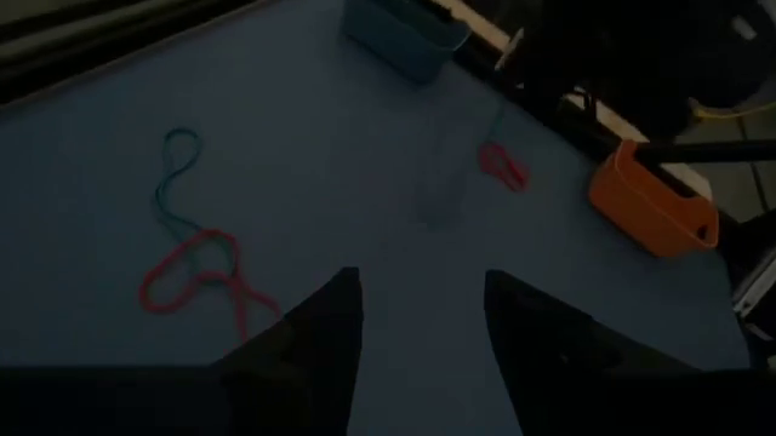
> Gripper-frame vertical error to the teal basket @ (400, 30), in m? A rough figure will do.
up: 0.11 meters
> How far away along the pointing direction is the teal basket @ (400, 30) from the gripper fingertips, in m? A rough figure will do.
0.41 meters
